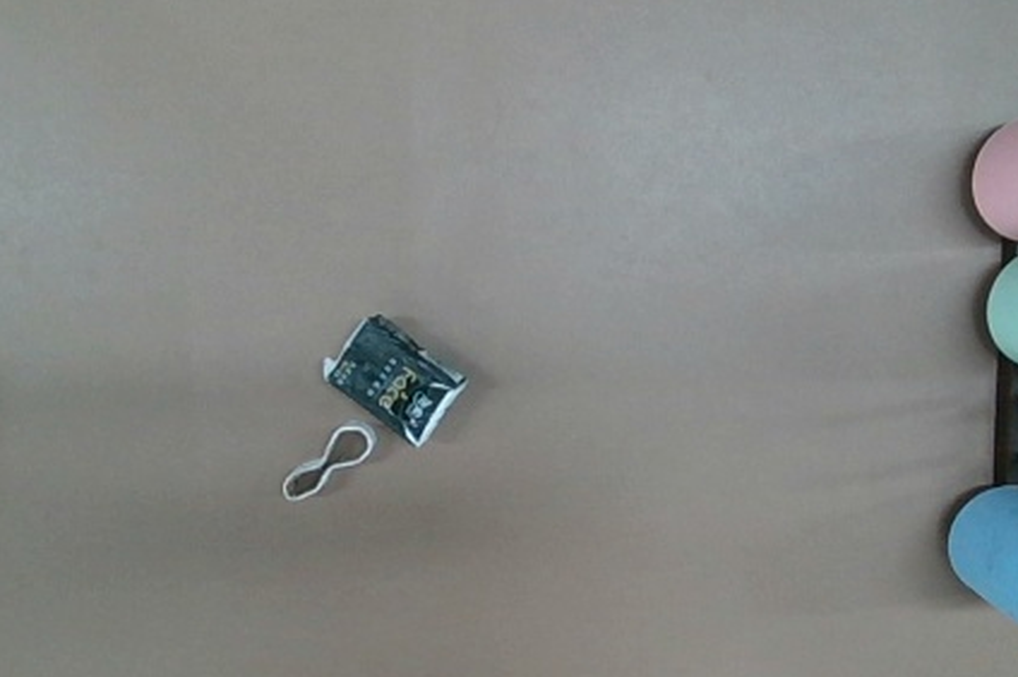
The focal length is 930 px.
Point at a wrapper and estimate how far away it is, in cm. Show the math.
Position in the image: (394, 380)
Edge pixels: (345, 343), (442, 414)
Size in pixels = √((442 - 345)² + (414 - 343)²) = 120 px
Actual size ≈ 7.7 cm
Distance = focal length · actual size / size in pixels = 930 · 7.7 / 120 = 59.7 cm
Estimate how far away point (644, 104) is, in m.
0.59
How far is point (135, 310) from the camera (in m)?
0.62
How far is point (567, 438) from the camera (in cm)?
62.5
